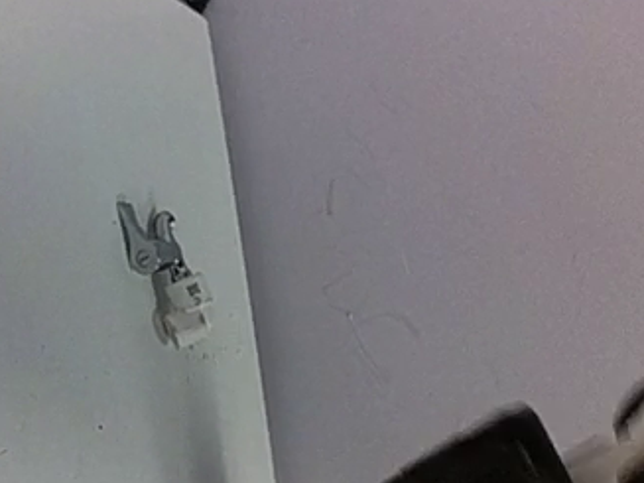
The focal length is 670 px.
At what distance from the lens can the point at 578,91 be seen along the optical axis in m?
0.725

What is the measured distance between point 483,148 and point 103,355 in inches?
18.82

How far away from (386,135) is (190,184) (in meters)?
0.241

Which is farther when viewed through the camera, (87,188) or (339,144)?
(339,144)

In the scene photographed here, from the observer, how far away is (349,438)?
782mm

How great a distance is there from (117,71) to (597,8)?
54.6cm

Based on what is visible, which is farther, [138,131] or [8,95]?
[138,131]

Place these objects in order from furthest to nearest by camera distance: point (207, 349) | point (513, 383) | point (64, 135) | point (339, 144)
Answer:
point (339, 144)
point (513, 383)
point (207, 349)
point (64, 135)

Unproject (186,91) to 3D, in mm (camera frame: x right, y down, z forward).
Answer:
(-151, -170, 735)

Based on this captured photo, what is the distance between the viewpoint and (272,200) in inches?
32.26

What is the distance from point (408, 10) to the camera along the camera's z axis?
78.3 centimetres

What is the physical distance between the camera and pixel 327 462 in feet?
2.578

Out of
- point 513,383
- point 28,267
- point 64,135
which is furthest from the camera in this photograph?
point 513,383

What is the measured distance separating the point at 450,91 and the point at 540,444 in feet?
2.052

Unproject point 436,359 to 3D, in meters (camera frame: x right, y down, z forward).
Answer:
(0.133, 0.134, 0.758)

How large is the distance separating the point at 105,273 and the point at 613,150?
1.822 feet

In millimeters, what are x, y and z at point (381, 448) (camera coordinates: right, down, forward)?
(74, 243, 770)

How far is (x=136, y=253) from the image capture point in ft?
1.863

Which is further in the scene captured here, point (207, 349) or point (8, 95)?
point (207, 349)

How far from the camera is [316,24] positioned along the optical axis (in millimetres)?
815

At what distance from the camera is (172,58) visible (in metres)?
0.717

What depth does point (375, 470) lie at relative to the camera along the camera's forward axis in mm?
770

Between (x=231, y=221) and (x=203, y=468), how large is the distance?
295mm
